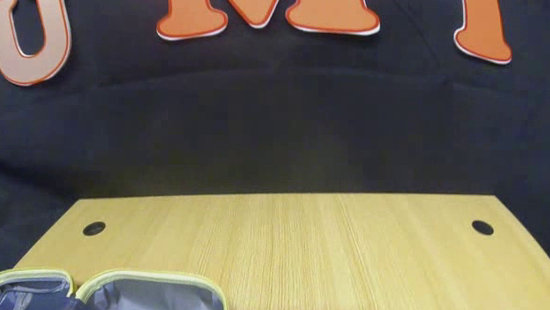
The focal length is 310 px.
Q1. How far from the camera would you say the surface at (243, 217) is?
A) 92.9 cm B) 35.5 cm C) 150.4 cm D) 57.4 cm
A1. D

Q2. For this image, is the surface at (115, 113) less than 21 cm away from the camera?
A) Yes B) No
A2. B

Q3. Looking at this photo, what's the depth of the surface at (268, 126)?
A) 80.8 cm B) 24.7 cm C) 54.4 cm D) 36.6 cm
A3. C

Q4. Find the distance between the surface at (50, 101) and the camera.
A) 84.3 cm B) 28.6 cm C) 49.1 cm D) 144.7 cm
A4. C

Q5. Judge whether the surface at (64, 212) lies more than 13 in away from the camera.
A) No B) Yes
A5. B

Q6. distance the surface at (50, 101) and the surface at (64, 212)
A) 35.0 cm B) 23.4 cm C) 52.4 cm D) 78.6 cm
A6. A

